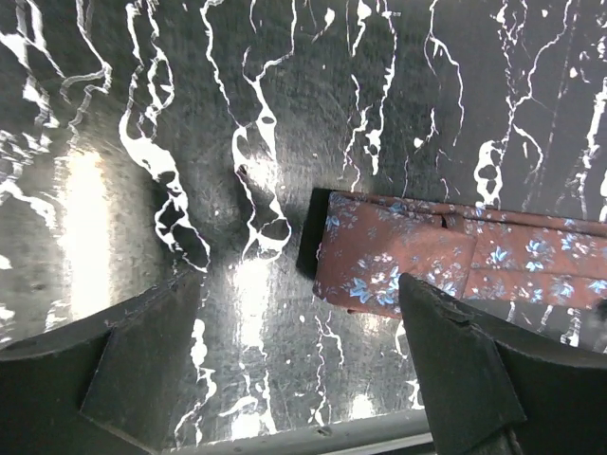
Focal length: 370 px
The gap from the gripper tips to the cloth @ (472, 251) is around 0.10 m.
